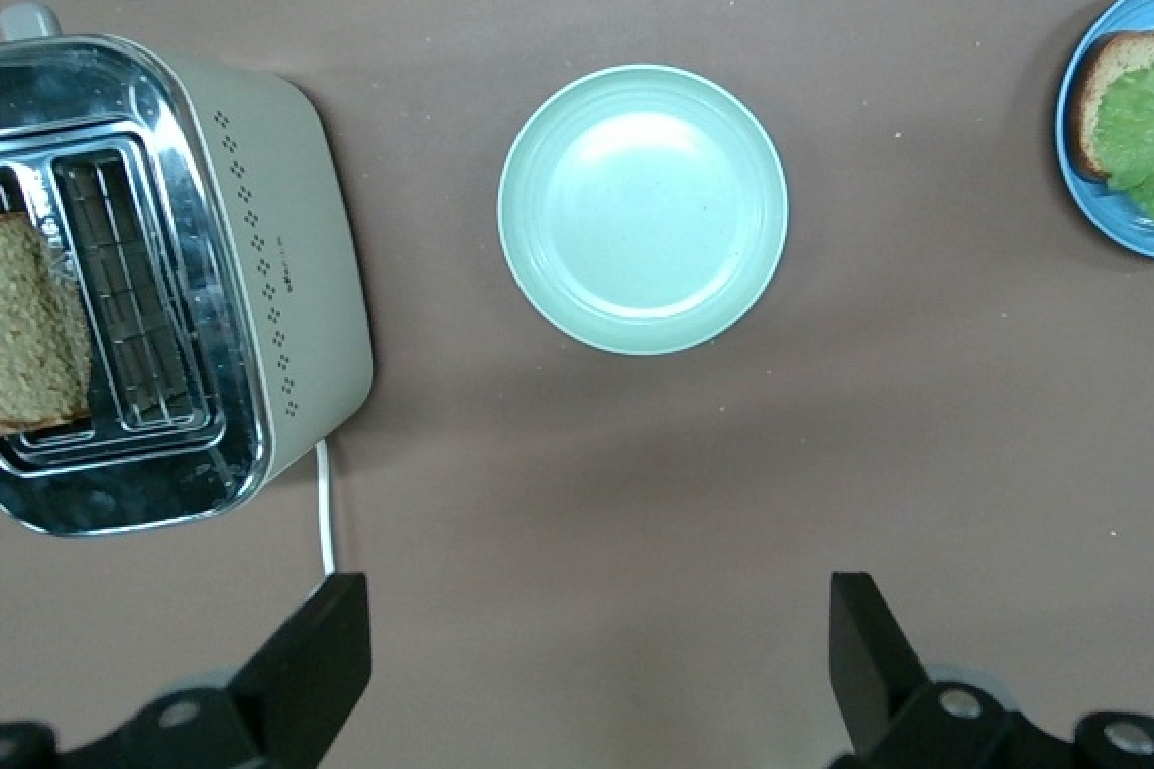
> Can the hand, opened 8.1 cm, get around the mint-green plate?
No.
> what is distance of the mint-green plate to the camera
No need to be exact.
~56 cm.
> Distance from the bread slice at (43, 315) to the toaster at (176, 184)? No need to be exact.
~10 cm.
